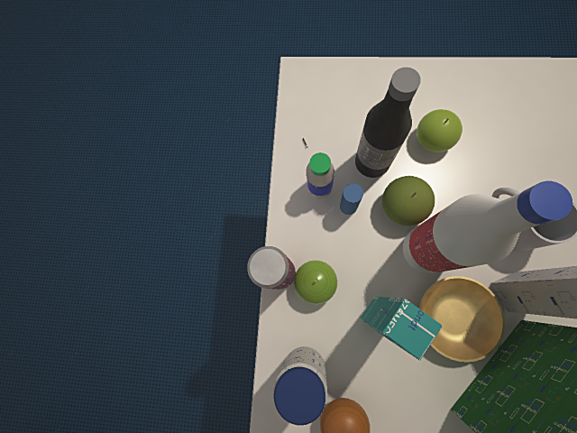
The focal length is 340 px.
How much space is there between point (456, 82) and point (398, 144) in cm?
25.2

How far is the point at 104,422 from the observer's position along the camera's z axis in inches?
48.41

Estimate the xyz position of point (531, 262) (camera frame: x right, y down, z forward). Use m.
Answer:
(0.375, 0.070, 0.532)

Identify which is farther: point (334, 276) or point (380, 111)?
point (334, 276)

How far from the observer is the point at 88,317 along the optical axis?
1316 millimetres

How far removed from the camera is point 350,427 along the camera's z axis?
17.66 inches

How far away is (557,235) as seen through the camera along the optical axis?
1.598ft

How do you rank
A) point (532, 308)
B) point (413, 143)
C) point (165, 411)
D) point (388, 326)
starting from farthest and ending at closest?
point (165, 411), point (413, 143), point (532, 308), point (388, 326)

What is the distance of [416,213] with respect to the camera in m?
0.500

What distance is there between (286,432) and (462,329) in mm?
303

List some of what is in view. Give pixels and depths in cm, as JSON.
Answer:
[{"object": "bottle", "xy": [320, 175], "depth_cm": 48.7}, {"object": "can", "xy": [270, 268], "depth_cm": 43.0}, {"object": "box", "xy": [402, 324], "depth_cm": 34.4}, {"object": "jar", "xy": [301, 387], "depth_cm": 38.0}]

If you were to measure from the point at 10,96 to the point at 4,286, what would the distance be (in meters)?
0.857

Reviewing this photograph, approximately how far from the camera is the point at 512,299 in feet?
1.607

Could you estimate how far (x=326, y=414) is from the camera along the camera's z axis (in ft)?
1.536

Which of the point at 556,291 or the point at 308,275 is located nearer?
the point at 556,291

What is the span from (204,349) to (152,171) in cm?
73.5

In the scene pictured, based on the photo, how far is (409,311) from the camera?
34.6 cm

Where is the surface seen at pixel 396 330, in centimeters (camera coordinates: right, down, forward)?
(10.7, 11.4, 34.4)
